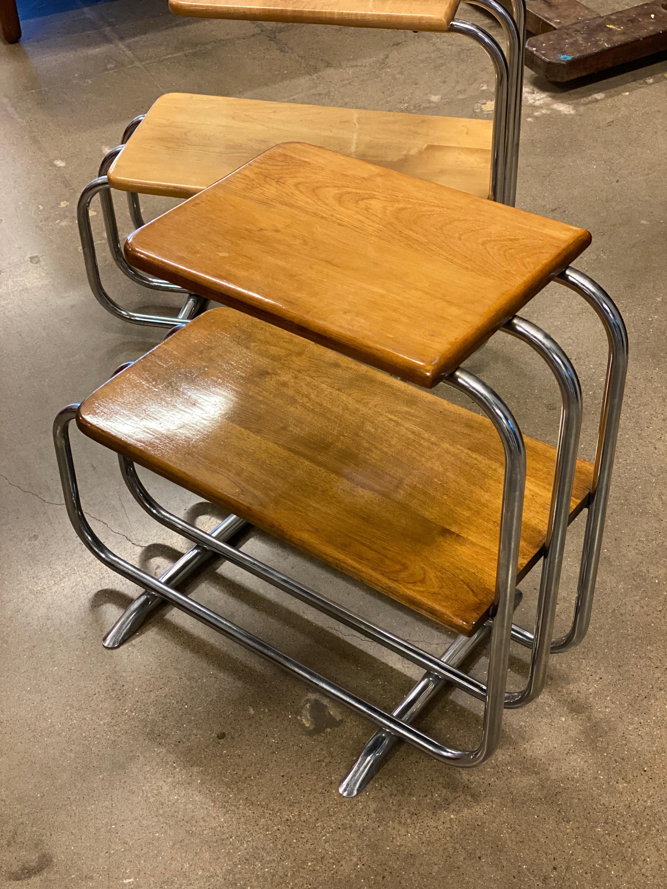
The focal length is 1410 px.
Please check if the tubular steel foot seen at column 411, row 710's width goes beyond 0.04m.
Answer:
No.
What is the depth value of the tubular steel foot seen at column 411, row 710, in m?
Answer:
1.66
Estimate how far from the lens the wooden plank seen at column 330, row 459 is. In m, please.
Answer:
1.54
